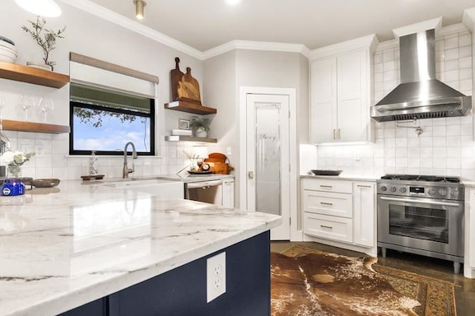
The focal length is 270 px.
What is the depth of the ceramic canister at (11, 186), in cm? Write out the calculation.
Opposite edges: (0, 187), (25, 187)
Actual size ≈ 13.8 cm
Apparent size = 25 - 0 = 25 px
Depth = focal length · actual size / apparent size = 270 · 13.8 / 25 = 149.0 cm
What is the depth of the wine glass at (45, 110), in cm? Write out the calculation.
Opposite edges: (46, 97), (46, 122)
Actual size ≈ 23.1 cm
Apparent size = 122 - 97 = 25 px
Depth = focal length · actual size / apparent size = 270 · 23.1 / 25 = 249.5 cm
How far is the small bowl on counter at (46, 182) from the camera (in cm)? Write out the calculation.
Opposite edges: (32, 183), (59, 183)
Actual size ≈ 19.8 cm
Apparent size = 59 - 32 = 27 px
Depth = focal length · actual size / apparent size = 270 · 19.8 / 27 = 198.0 cm
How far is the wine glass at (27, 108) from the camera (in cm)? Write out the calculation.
Opposite edges: (29, 96), (22, 119)
Actual size ≈ 21.5 cm
Apparent size = √((29 - 22)² + (119 - 96)²) = 24 px
Depth = focal length · actual size / apparent size = 270 · 21.5 / 24 = 241.9 cm
